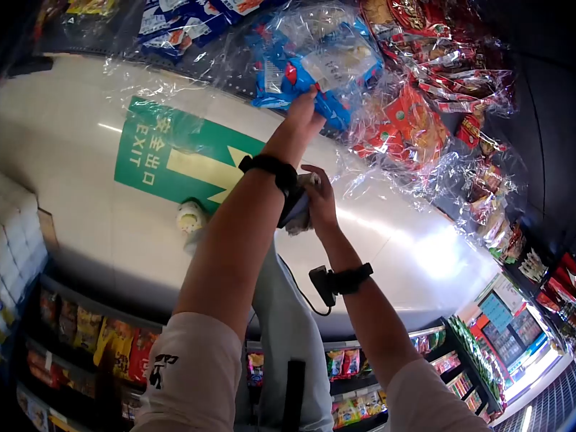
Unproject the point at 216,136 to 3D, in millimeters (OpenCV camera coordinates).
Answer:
(-219, -239, 619)

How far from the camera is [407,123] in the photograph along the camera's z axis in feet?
1.375

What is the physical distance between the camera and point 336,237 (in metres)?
0.352

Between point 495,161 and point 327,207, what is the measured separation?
0.882 metres

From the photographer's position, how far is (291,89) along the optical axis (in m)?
0.330

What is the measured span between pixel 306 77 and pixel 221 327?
14.81 inches

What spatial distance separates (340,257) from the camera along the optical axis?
34.6 cm

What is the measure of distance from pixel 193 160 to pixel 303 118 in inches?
16.97

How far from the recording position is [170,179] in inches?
25.82

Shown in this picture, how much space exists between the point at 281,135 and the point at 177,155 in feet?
1.510

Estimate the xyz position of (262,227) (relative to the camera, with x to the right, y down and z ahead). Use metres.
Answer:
(-0.029, 0.013, 0.249)

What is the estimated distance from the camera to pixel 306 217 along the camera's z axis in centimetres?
36.5

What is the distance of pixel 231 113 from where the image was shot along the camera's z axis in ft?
1.825

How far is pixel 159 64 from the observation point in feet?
1.073

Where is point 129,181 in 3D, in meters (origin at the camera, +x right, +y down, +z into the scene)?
(-0.539, -0.113, 0.605)

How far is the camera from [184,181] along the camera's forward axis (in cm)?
67.2

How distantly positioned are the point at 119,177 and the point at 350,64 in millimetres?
750
